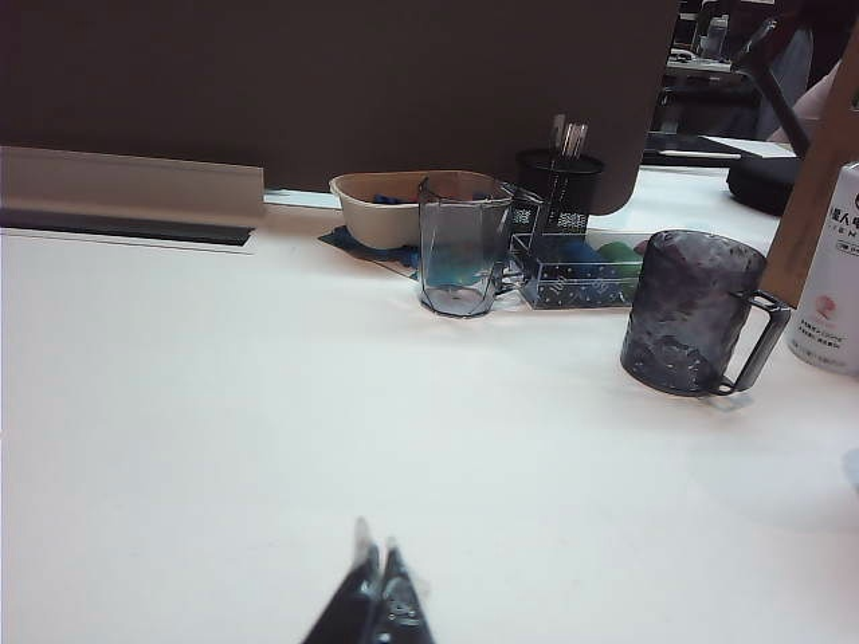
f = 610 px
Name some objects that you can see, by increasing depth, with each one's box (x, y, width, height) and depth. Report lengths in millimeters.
1. dark gray plastic mug: [621, 231, 170, 165], 400 mm
2. dark gray plastic mug: [419, 172, 121, 146], 471 mm
3. beige bowl: [329, 170, 157, 80], 572 mm
4. blue cloth: [318, 225, 101, 43], 590 mm
5. black mesh pen holder: [513, 149, 91, 86], 604 mm
6. black desk lamp: [727, 15, 82, 201], 836 mm

